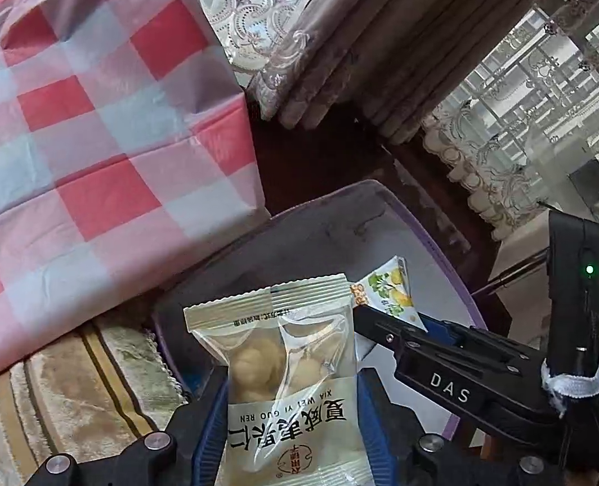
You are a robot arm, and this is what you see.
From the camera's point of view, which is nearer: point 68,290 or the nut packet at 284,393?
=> The nut packet at 284,393.
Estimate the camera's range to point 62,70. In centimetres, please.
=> 22.5 centimetres.
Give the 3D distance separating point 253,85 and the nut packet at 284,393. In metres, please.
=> 1.250 metres.
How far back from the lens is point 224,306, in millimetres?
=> 124 millimetres.
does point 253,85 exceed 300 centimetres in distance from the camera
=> No.
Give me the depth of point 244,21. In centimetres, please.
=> 89.6 centimetres.
